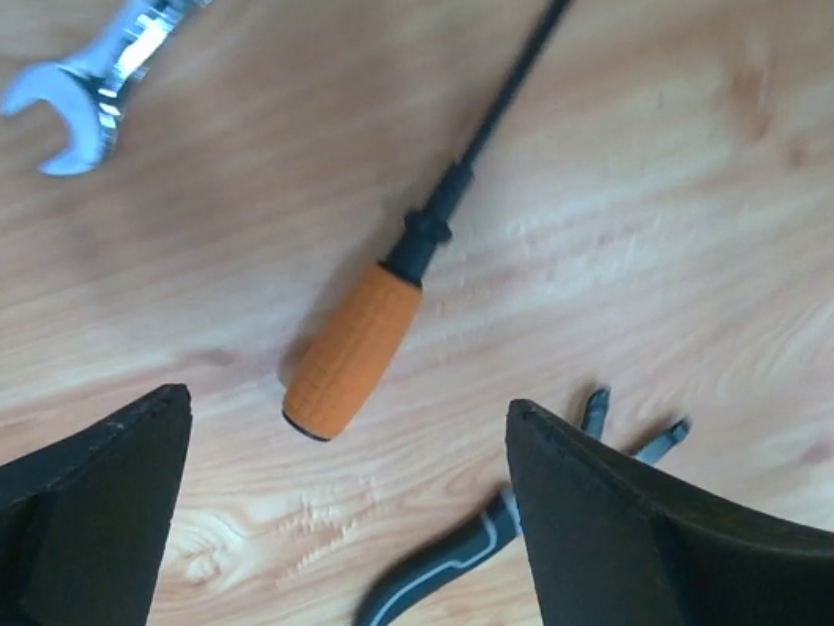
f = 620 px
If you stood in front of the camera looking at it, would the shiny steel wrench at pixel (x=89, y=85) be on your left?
No

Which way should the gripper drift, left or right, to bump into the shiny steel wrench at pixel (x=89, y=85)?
Left

